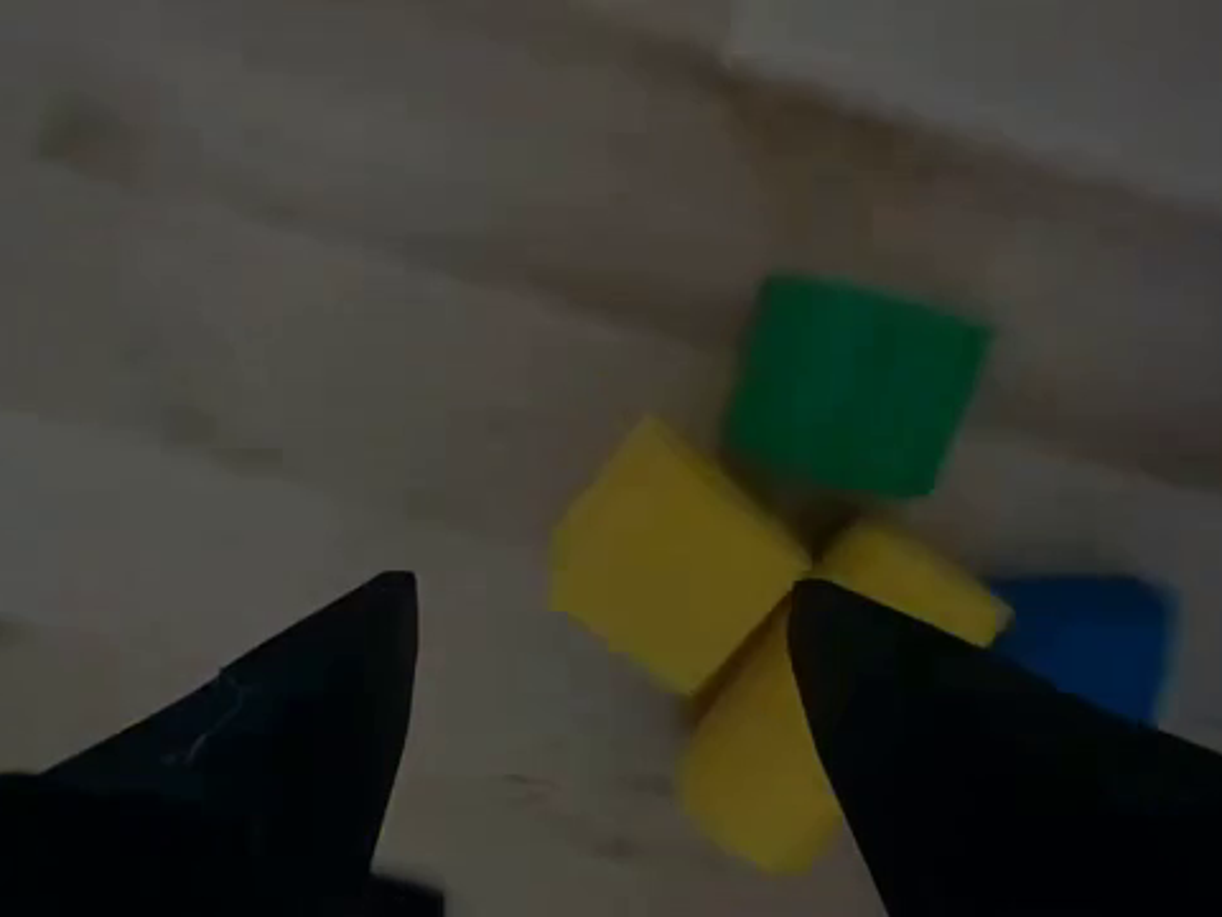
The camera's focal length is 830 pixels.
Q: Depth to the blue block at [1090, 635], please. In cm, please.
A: Roughly 14.5 centimeters.
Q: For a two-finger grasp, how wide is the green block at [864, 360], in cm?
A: I'd say 3.6 centimeters.
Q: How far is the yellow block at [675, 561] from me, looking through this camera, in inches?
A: Close to 5.1 inches.
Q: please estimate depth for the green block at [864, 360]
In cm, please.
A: The green block at [864, 360] sits about 13.5 centimeters away.
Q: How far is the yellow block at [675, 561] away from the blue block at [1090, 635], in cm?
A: It comes to 7.9 centimeters.
